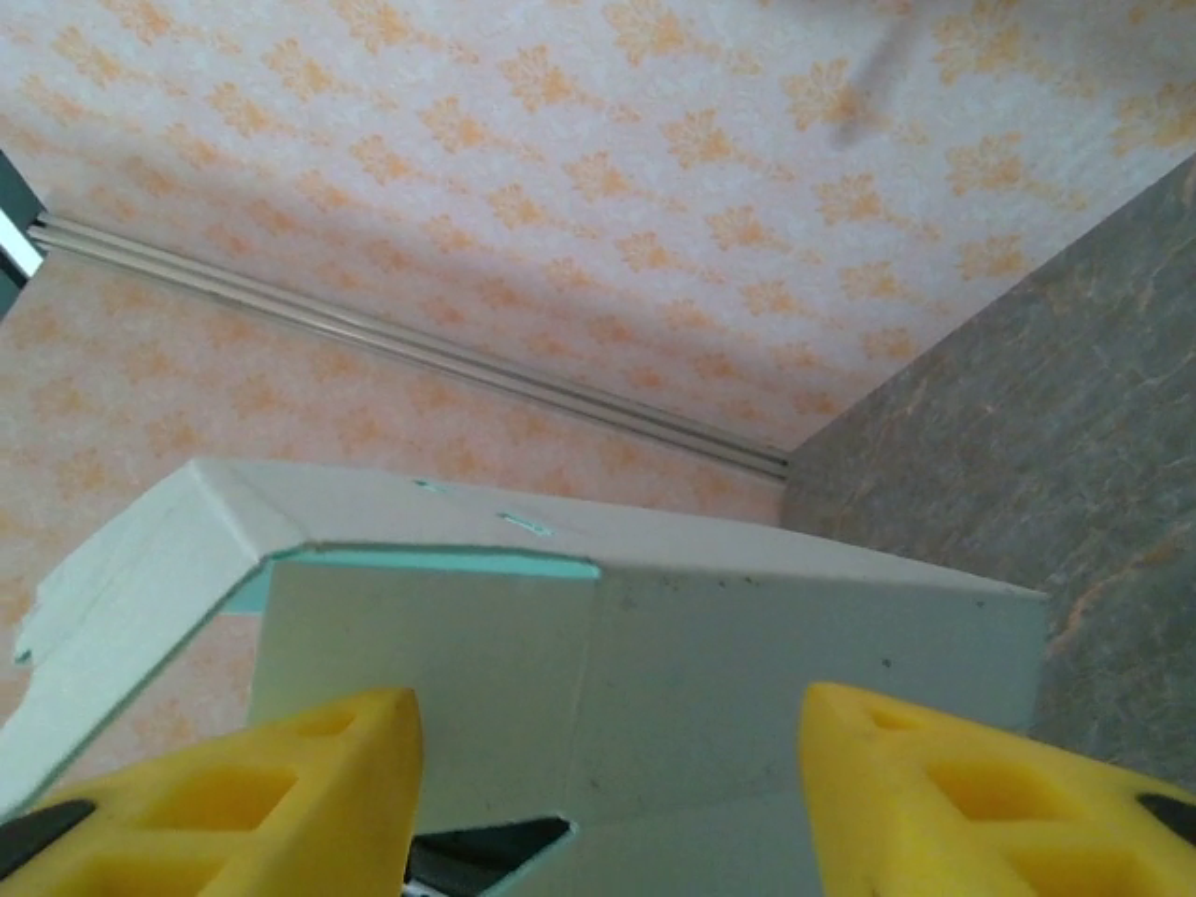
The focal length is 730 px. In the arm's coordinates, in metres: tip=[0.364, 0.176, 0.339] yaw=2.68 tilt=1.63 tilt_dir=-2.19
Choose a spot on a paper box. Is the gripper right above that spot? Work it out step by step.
Paper box: pixel (608, 662)
Spot straight below the gripper: (608, 717)
Error right in the picture ≈ -0.004 m
Error up in the picture ≈ 0.019 m
Picture right, in the arm's axes = (cos(yaw), sin(yaw)) = (cos(2.68), sin(2.68)) = (-0.895, 0.445)
Picture up, in the arm's axes = (-sin(yaw), cos(yaw)) = (-0.445, -0.895)
Move = error right * picture right + error up * picture up = -0.004 * (-0.895, 0.445) + 0.019 * (-0.445, -0.895) = (-0.005, -0.019) m
New position = tip + move = (0.364, 0.176) + (-0.005, -0.019) = (0.359, 0.157) m
Length of the move = sqrt((-0.005)^2 + (-0.019)^2) = 0.01965 m
Lined up (within 0.02 m)? 0.01965 < 0.02, so yes
